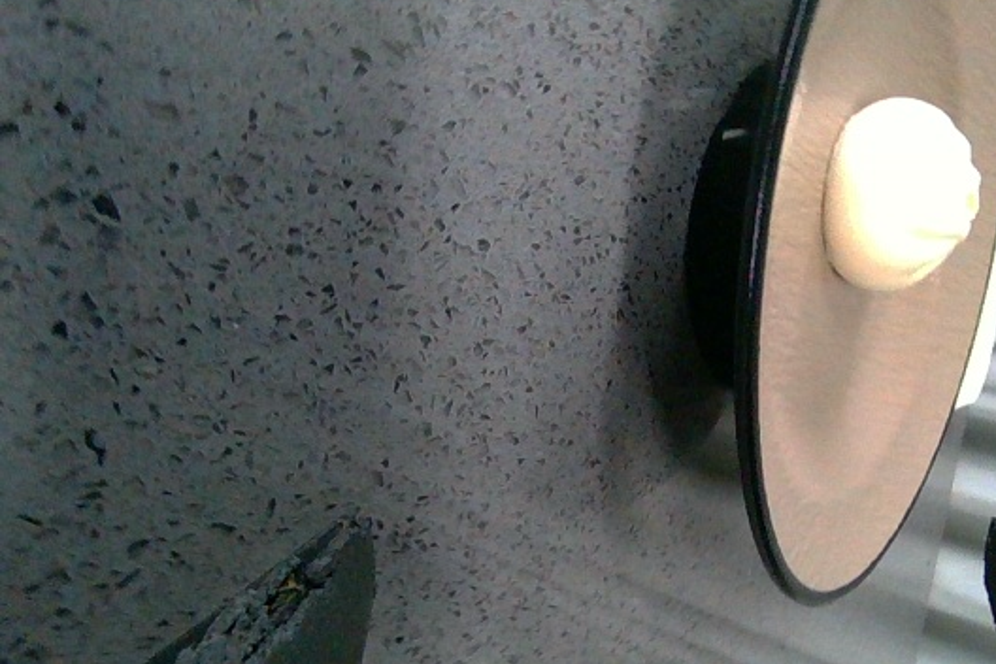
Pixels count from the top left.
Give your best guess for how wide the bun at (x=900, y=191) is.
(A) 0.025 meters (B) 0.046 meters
(B) 0.046 meters
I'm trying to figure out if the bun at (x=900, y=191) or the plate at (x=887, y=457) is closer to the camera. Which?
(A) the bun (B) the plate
(A) the bun
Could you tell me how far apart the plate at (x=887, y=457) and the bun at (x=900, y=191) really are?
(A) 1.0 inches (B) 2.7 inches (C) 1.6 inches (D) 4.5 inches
(D) 4.5 inches
